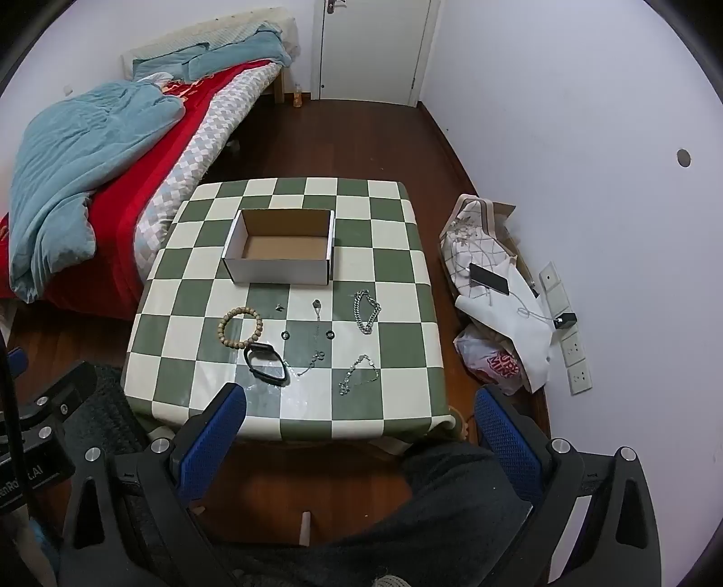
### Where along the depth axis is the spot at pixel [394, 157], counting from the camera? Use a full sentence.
Looking through the camera, the spot at pixel [394, 157] is about 1520 mm away.

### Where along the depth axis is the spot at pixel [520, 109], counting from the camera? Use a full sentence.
Looking through the camera, the spot at pixel [520, 109] is about 812 mm away.

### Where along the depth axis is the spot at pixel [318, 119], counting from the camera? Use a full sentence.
Looking through the camera, the spot at pixel [318, 119] is about 1720 mm away.

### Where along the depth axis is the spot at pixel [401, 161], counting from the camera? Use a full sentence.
Looking through the camera, the spot at pixel [401, 161] is about 1502 mm away.

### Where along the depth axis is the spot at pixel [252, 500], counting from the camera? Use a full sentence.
Looking through the camera, the spot at pixel [252, 500] is about 622 mm away.

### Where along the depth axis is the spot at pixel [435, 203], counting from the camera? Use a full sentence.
Looking through the camera, the spot at pixel [435, 203] is about 1334 mm away.

